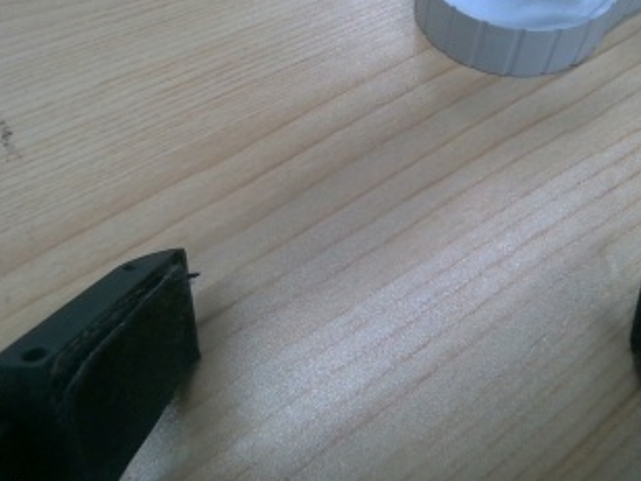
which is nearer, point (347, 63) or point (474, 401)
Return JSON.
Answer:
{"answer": "point (474, 401)"}
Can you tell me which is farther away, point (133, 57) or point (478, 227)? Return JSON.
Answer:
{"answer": "point (133, 57)"}
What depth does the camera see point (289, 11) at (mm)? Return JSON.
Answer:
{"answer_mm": 143}
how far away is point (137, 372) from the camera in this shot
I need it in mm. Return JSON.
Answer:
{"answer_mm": 71}
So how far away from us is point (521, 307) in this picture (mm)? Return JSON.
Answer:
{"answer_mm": 94}
